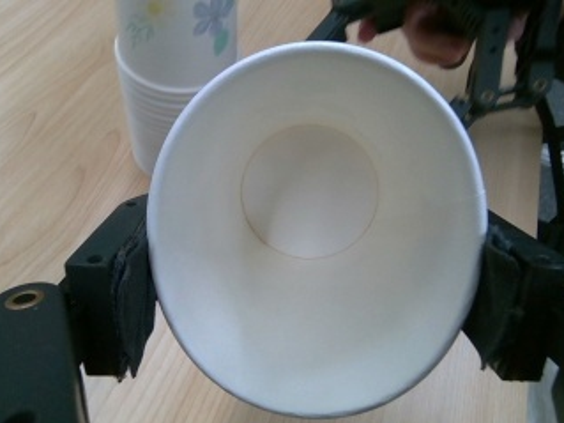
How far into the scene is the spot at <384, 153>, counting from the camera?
About 0.102 metres.
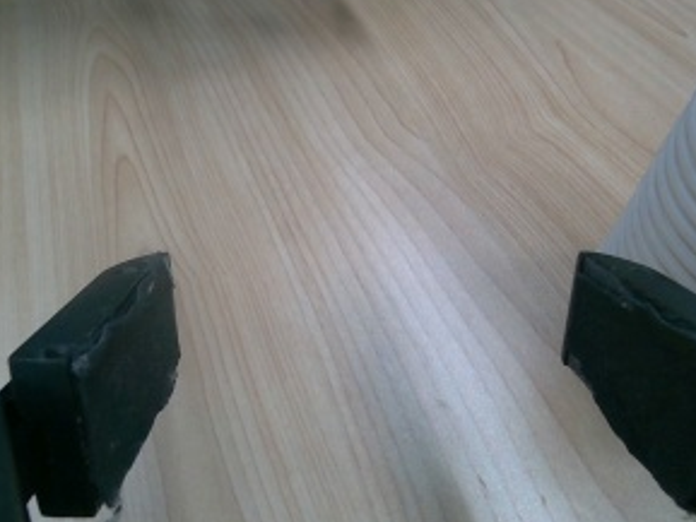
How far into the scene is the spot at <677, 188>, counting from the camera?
About 0.125 metres.
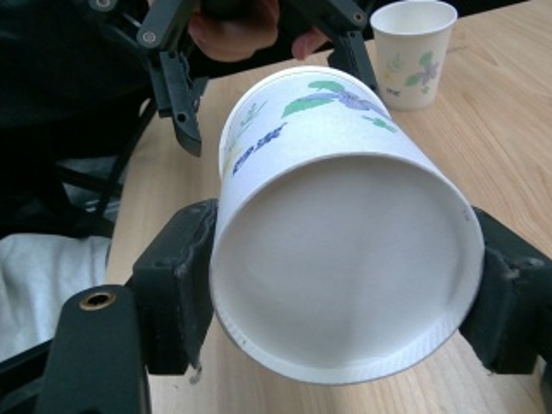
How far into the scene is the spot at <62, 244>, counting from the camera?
About 0.361 metres.
